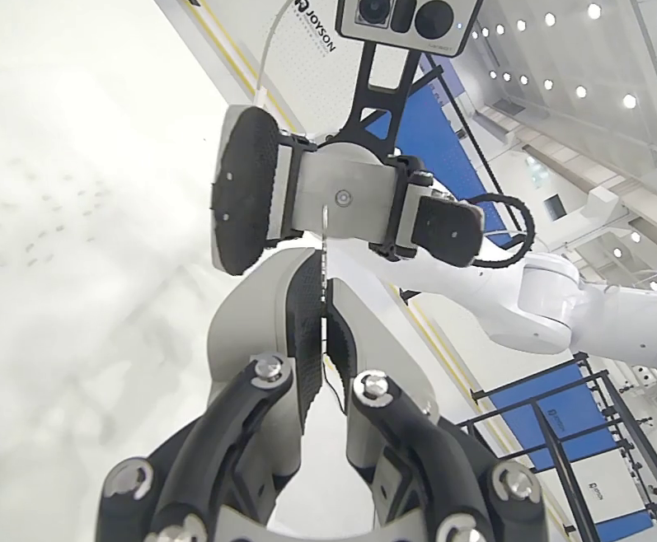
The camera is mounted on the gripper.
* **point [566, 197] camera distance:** 586.3 cm
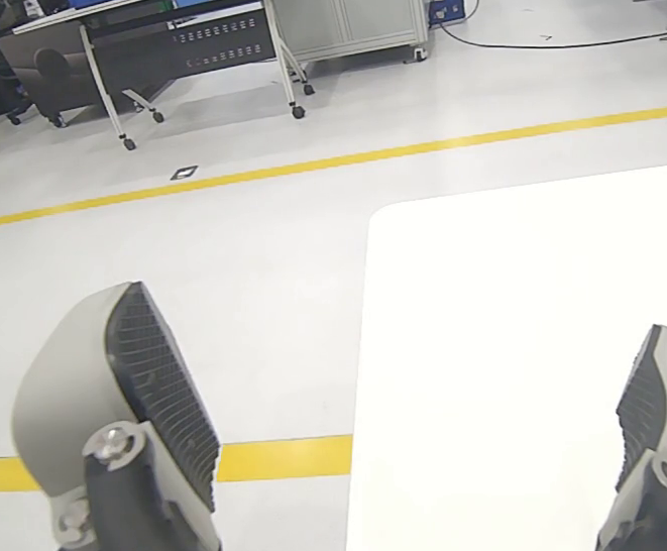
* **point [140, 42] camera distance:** 291.2 cm
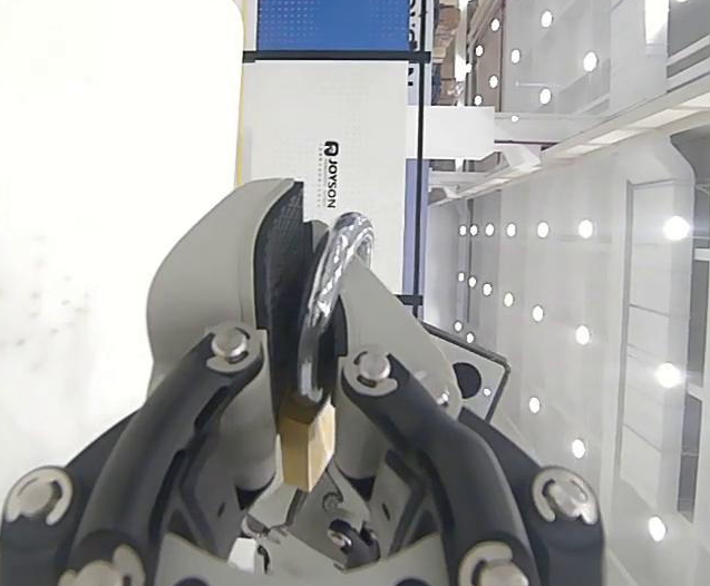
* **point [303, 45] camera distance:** 292.4 cm
